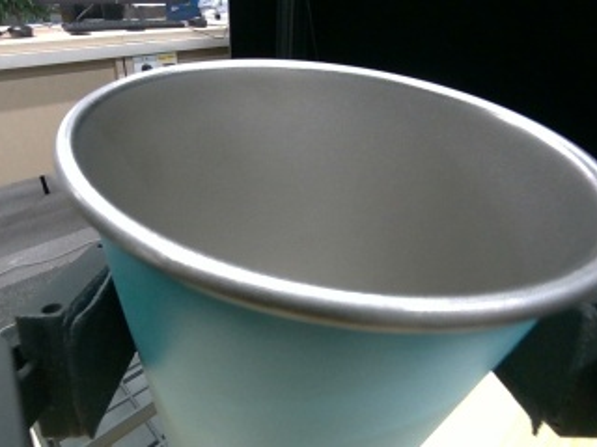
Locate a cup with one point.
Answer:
(340, 280)

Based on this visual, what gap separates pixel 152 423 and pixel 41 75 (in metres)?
1.336

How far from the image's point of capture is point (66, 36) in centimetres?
126.9

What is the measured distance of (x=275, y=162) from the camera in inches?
4.43

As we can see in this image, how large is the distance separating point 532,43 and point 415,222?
805 mm

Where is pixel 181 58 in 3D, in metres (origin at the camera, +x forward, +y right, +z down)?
(1.464, -0.433, -0.613)

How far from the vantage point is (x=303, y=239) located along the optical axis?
0.125 meters

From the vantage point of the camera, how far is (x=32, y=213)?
5.621ft

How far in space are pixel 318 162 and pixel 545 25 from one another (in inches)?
31.35

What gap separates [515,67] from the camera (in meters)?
0.773

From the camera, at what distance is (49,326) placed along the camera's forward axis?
0.061m

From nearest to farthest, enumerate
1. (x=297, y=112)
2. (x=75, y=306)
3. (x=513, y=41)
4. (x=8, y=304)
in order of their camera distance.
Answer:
(x=75, y=306) → (x=297, y=112) → (x=513, y=41) → (x=8, y=304)

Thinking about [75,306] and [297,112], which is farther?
[297,112]

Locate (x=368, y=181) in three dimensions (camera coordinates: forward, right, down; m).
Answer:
(0.112, 0.019, -0.011)

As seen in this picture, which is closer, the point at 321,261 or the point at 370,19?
the point at 321,261

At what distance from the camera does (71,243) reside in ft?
5.044

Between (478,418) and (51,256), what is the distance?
157.4 centimetres

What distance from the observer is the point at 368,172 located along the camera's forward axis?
111 millimetres
